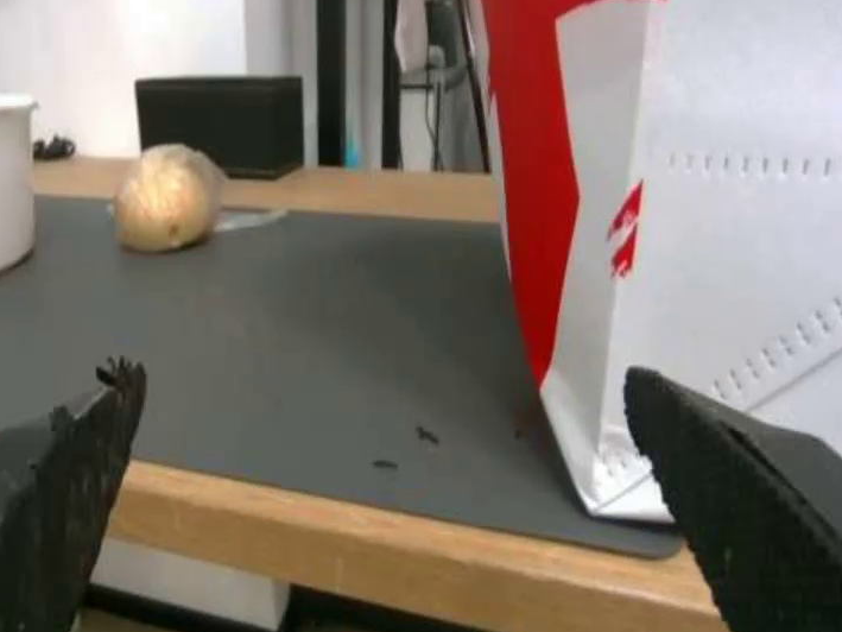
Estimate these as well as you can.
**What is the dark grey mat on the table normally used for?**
Protecting the table surface.

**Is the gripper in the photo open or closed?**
It is open.

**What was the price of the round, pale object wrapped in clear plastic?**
The photo cannot show its price.

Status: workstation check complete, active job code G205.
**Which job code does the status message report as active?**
G205

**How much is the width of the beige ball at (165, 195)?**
Approximately 9.2 cm

